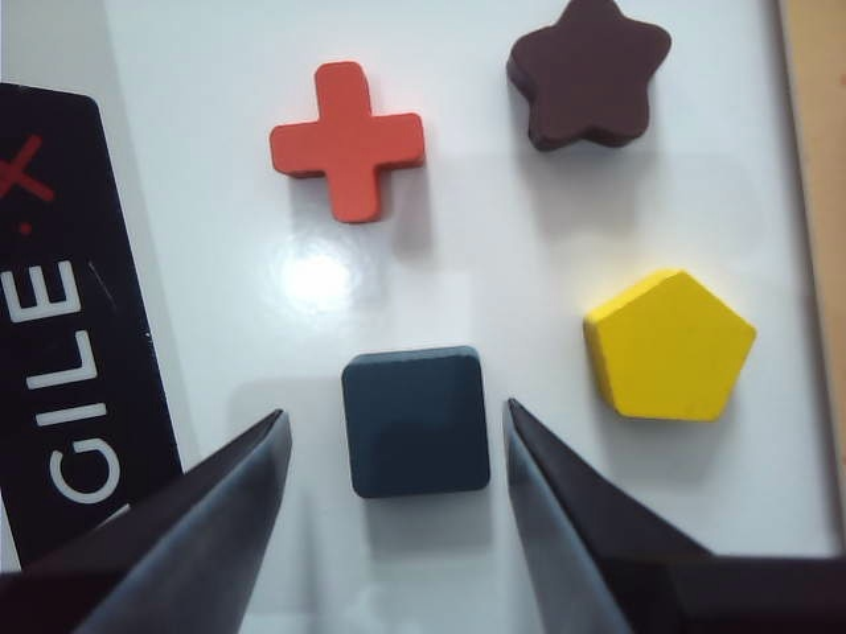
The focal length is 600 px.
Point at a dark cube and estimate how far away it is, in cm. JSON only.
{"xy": [413, 403], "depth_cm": 14.8}
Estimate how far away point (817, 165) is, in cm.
14.2
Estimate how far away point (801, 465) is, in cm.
15.5
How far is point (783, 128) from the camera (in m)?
0.147
